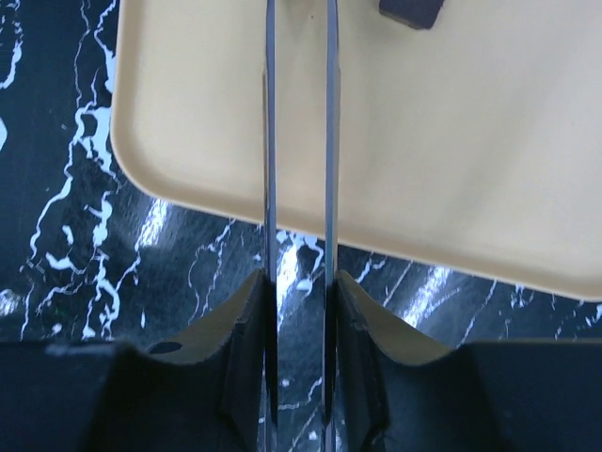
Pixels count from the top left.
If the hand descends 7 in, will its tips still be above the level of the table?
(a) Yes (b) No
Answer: (b)
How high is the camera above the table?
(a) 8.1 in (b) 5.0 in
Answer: (a)
